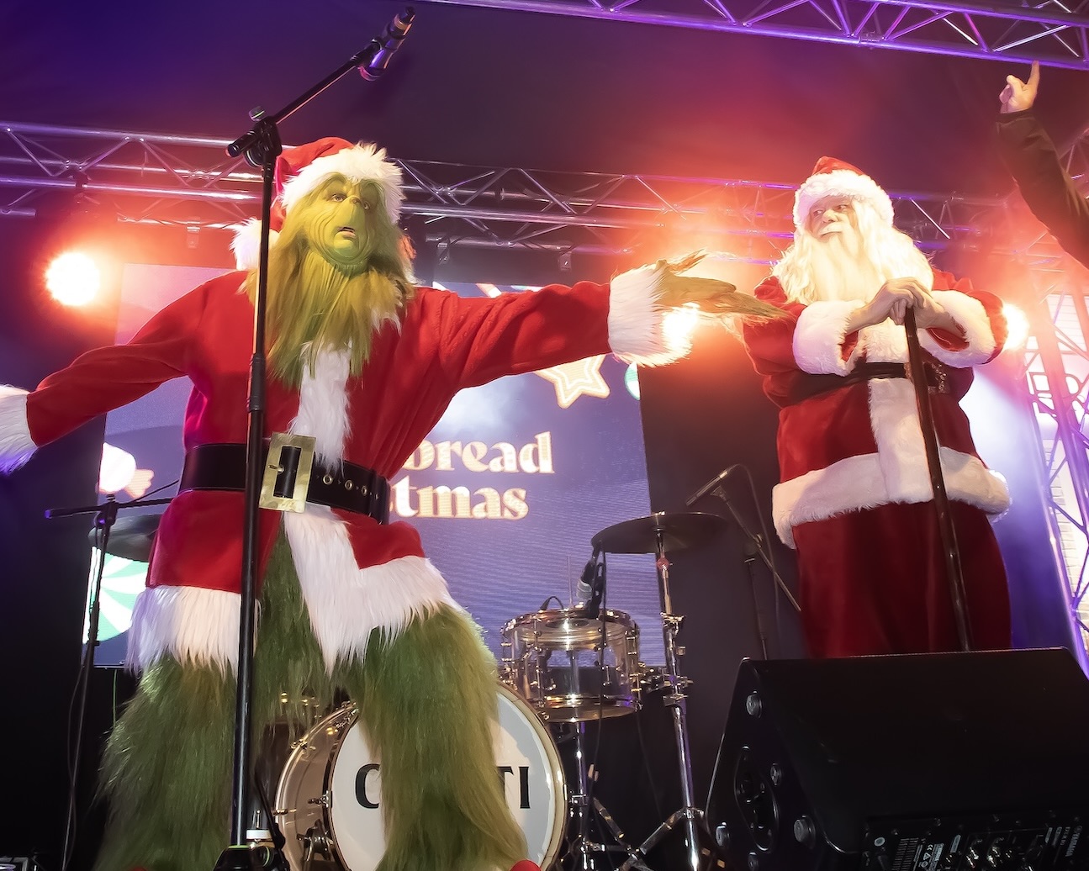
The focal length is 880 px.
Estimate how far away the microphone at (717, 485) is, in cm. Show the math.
Opposite edges: (687, 506), (741, 465)
Actual size across the view ≈ 32.2 cm
Apparent size = sqrt((741 - 687)^2 + (506 - 465)^2) = 68 px
Distance from the camera = focal length * actual size / apparent size = 880 * 32.2 / 68 = 416.7 cm
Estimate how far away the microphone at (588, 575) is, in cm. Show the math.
Opposite edges: (593, 550), (576, 607)
Actual size across the view ≈ 25.8 cm
Apparent size = sqrt((593 - 576)^2 + (607 - 550)^2) = 59 px
Distance from the camera = focal length * actual size / apparent size = 880 * 25.8 / 59 = 384.8 cm
